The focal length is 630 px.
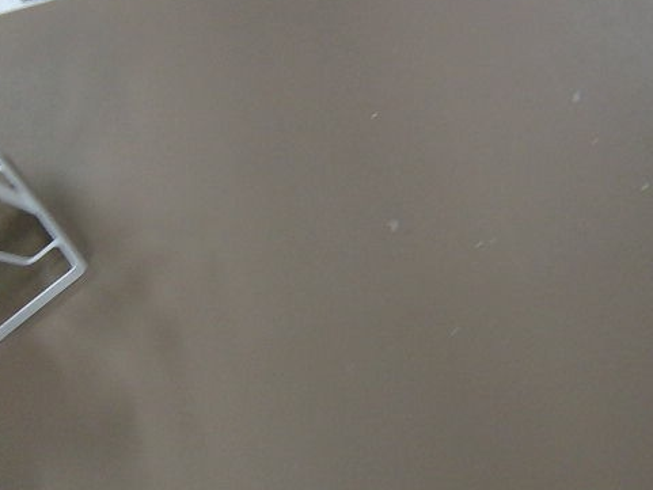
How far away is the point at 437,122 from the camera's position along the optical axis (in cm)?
45.6

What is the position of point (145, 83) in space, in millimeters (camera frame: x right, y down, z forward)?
(-141, -126, 498)

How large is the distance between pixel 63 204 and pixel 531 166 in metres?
0.35

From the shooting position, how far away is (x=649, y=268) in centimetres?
41.2

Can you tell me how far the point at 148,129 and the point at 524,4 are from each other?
30.2 centimetres

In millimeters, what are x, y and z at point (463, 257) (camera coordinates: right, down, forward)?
(95, 8, 432)

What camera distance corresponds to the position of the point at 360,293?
43.7cm

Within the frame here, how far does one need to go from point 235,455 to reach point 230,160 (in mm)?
207

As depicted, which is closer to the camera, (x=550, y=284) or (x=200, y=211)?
(x=550, y=284)

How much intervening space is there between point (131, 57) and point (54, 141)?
8.8cm

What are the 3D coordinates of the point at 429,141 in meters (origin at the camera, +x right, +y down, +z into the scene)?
(0.075, -0.075, 0.454)

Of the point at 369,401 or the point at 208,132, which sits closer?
the point at 369,401

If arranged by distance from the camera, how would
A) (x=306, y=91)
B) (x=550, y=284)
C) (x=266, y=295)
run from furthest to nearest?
1. (x=306, y=91)
2. (x=266, y=295)
3. (x=550, y=284)

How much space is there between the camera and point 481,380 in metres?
0.41

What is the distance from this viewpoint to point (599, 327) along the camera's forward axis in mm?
409

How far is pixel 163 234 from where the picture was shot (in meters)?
0.47

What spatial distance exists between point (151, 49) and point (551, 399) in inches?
15.52

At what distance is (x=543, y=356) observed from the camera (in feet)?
1.34

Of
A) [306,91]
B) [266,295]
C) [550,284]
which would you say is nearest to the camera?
[550,284]

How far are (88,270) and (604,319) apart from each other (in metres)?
0.36

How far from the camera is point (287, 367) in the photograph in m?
0.43

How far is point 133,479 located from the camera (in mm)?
432
